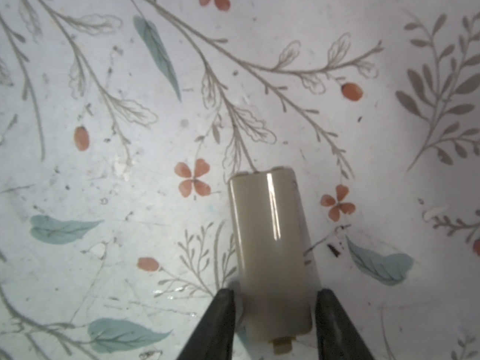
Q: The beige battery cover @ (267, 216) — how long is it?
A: ~65 mm
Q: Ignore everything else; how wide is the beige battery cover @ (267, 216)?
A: ~24 mm
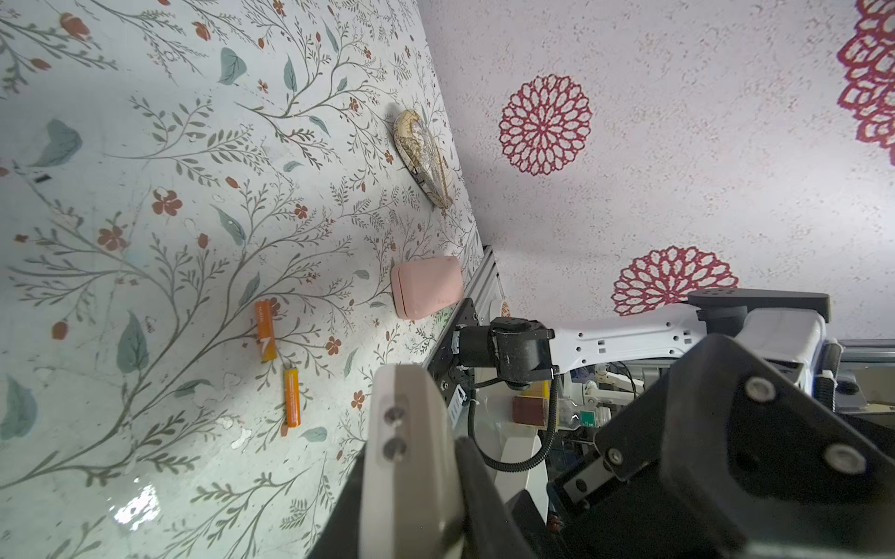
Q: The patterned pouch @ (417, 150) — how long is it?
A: ~150 mm
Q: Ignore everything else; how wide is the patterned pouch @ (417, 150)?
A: ~53 mm
